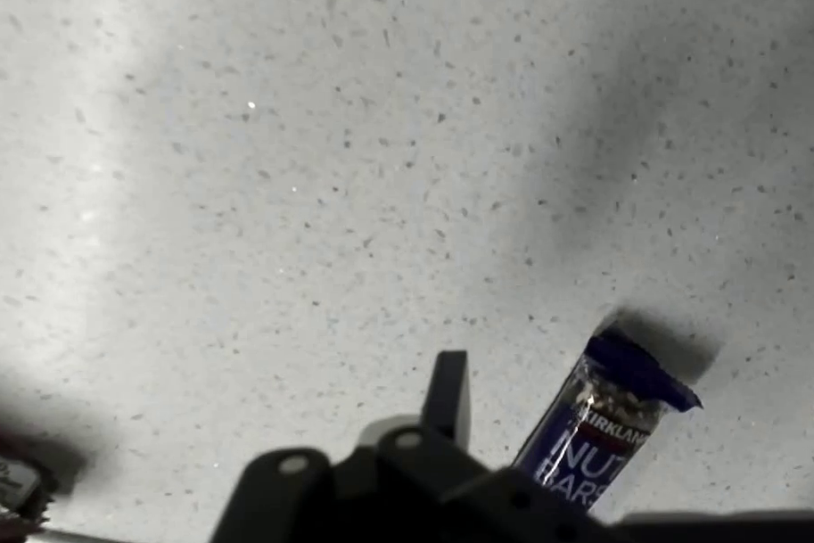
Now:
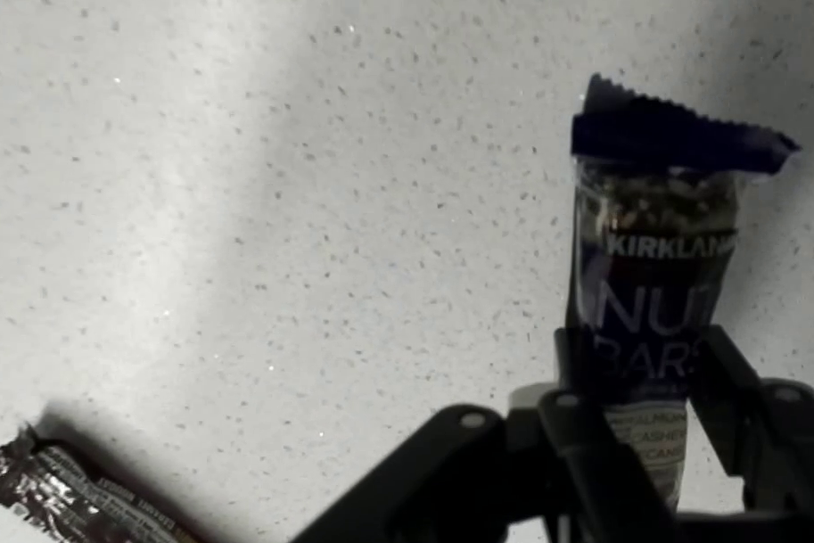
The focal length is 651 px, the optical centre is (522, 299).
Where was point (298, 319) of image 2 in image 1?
[18, 19]
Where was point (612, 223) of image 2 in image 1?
moved
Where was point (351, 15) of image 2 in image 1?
out of view
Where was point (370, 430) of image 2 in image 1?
[174, 214]
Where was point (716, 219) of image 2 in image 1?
moved
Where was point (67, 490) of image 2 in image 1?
out of view
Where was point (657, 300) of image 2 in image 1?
moved
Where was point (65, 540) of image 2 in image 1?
out of view
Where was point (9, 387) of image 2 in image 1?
out of view
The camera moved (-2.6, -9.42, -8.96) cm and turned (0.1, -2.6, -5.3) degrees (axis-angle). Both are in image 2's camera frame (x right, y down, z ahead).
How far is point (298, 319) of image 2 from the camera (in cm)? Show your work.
Same point in image 1: (18, 19)
Lens distortion: small
Corrected for the turn = (18, 19) rotated by (-0.1, 2.6, 5.3) degrees = (91, -13)
Disparity in y = -13 − 319 = -332 px
Pixels from centre = -13 − 299 = -312 px
Depth = (focal length × move down − pixels from centre × move ahead) / disparity = (651 × (-9.42) − (-312) × (-8.96)) / (-332) = (-6132.42 − 2795.52) / (-332) = -8927.94 / (-332) = 26.9 cm
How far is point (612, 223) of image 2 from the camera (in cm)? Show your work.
Same point in image 1: it moved, so can't triangulate
Depth ≈ 13.2 cm
